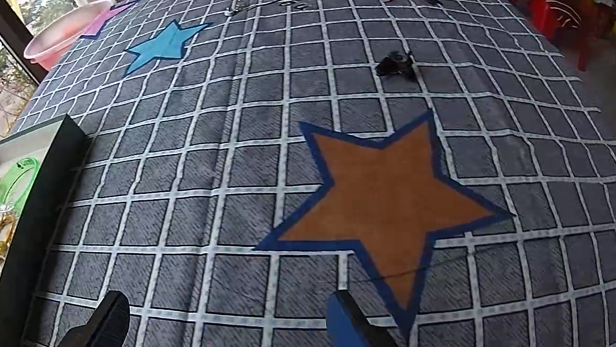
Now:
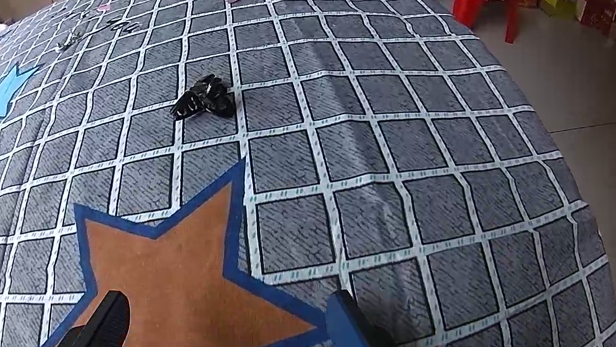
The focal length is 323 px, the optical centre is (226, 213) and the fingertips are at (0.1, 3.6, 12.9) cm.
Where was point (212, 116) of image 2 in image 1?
[402, 78]
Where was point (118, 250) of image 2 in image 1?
[348, 155]
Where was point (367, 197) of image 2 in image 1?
[509, 142]
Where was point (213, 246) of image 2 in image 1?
[424, 158]
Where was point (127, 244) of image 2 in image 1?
[357, 152]
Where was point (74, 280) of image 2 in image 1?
[309, 175]
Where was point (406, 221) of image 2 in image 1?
[532, 160]
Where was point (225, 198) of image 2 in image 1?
[425, 130]
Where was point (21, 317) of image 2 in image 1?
[248, 205]
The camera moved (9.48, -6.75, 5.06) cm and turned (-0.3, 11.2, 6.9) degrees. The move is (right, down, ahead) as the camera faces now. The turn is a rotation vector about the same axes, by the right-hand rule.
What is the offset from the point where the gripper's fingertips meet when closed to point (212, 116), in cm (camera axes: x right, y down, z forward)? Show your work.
Same point in image 1: (402, 78)
Lens distortion: too large to triangulate
Depth: about 19.5 cm
Right of the camera: about -0.8 cm
Down from the camera: about -6.0 cm
From the fingertips = (right, down, depth) - fingertips = (-0.8, -6.0, 19.5) - (0.1, 3.6, 12.9) = (-0.9, -9.6, 6.6) cm
Is that point where the fingertips would close? no
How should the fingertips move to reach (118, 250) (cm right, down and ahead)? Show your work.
Same point in image 1: (348, 155)
Lens distortion: too large to triangulate
Depth: about 16.5 cm
Right of the camera: about -5.8 cm
Down from the camera: about 2.0 cm
From the fingertips = (right, down, depth) - fingertips = (-5.8, 2.0, 16.5) - (0.1, 3.6, 12.9) = (-5.9, -1.6, 3.6) cm
Is that point where the fingertips would close? no
